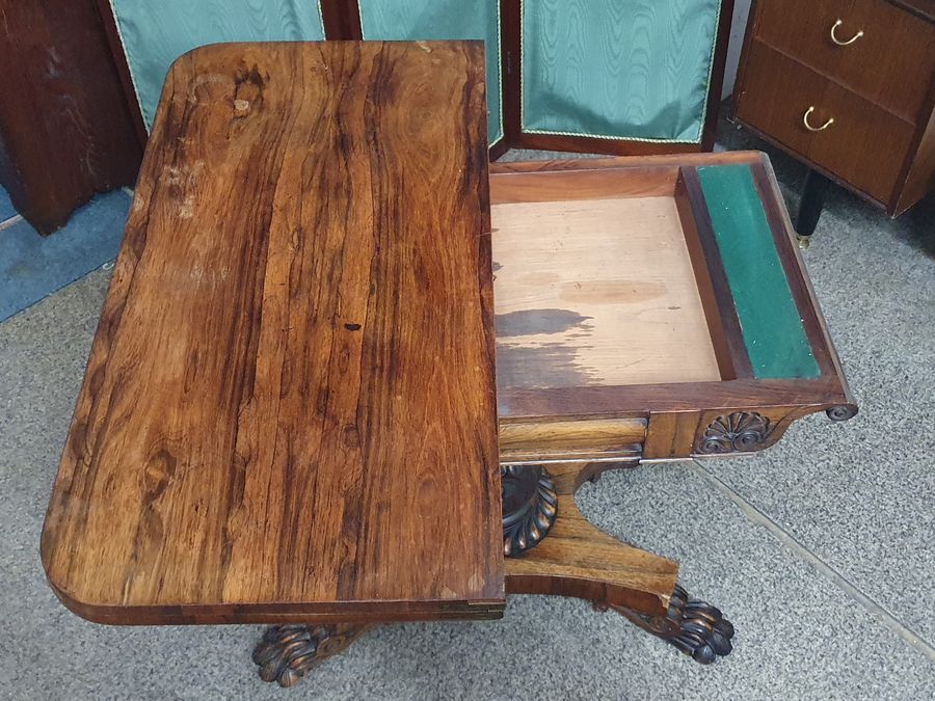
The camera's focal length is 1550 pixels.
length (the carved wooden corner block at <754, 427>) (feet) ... 0.6
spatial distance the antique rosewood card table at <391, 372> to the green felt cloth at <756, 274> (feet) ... 1.7
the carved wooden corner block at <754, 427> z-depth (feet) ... 5.9
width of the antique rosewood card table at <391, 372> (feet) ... 2.8
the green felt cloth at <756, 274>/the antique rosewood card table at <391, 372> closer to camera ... antique rosewood card table
